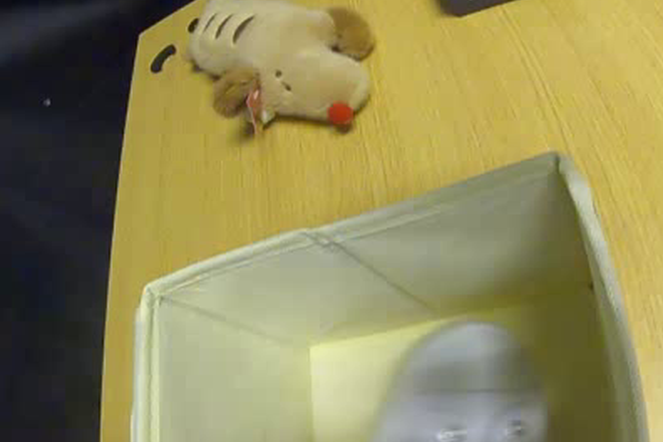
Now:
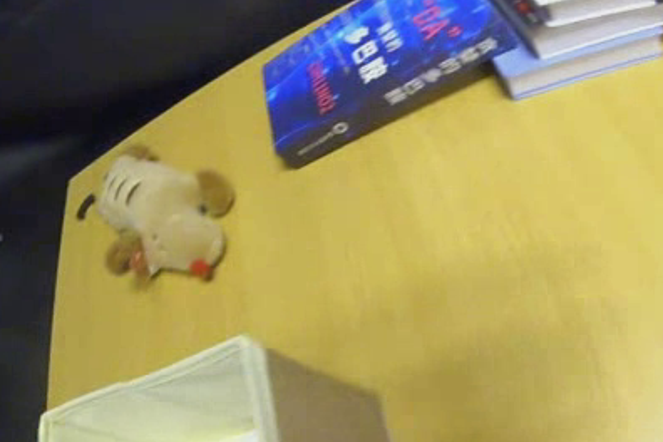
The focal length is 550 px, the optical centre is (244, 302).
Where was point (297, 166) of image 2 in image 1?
[460, 13]
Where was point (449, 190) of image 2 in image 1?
[658, 61]
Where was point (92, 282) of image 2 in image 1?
[174, 139]
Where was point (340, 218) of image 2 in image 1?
[527, 74]
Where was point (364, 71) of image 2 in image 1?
out of view
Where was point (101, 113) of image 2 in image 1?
out of view
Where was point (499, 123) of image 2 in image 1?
out of view
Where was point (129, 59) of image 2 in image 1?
out of view
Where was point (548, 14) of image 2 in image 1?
out of view
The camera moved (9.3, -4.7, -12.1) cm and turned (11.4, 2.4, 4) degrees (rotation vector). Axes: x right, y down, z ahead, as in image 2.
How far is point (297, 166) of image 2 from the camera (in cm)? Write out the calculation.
Match in image 1: (460, 13)
Lens distortion: too large to triangulate
Estimated depth: about 55.4 cm
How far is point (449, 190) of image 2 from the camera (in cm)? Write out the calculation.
Match in image 1: (658, 61)
Lens distortion: too large to triangulate
Estimated depth: about 43.6 cm
